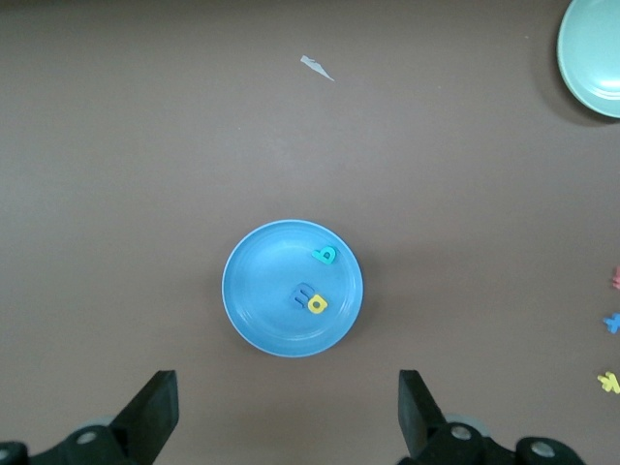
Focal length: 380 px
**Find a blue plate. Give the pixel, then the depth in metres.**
[262, 292], 0.55 m

